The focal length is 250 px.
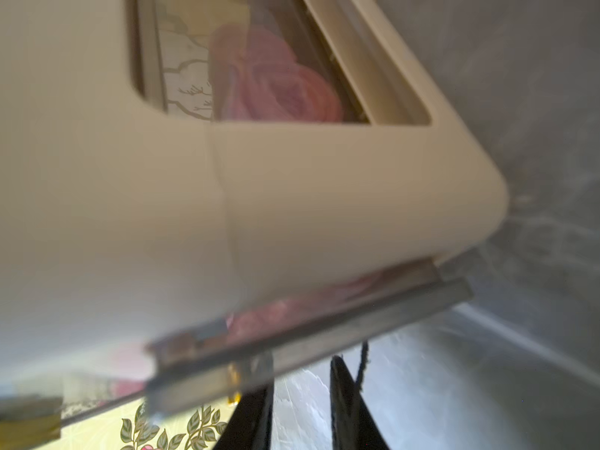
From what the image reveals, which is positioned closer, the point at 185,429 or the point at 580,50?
the point at 580,50

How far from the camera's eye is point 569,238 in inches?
2.27

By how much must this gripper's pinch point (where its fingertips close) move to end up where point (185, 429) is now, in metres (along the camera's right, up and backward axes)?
(-0.271, -0.402, -0.495)

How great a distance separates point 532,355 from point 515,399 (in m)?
0.015

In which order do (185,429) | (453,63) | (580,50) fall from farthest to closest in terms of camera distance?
(185,429) > (453,63) > (580,50)

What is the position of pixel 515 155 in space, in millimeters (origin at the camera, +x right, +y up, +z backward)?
(54, 16, -64)

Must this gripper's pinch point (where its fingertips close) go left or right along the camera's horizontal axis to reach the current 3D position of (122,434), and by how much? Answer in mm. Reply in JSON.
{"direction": "left", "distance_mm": 395}

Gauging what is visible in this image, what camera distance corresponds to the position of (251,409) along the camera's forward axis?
69 millimetres

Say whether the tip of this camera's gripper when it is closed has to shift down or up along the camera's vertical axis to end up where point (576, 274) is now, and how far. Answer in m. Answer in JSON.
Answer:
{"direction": "up", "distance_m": 0.041}

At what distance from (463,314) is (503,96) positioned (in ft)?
0.194

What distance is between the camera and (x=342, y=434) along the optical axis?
64mm

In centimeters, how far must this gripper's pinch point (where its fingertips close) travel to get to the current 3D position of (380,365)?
4.8

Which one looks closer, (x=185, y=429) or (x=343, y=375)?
(x=343, y=375)

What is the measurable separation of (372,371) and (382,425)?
25mm

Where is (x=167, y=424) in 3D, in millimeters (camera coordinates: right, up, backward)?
(-312, -435, -580)

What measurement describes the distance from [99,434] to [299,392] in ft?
2.004

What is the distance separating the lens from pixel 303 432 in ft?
0.743

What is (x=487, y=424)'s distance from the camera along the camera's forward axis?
0.259ft

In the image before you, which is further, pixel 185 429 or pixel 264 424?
pixel 185 429

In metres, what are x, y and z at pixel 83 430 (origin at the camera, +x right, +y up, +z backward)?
(-0.467, -0.413, -0.530)

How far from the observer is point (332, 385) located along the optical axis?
0.259 ft

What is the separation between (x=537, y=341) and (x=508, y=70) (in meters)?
0.063

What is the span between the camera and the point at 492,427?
0.255 feet

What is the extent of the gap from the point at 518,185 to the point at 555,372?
1.72 inches

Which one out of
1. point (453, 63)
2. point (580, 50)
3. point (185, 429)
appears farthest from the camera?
point (185, 429)

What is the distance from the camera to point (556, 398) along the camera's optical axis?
0.063 meters

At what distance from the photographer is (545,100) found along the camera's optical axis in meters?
0.058
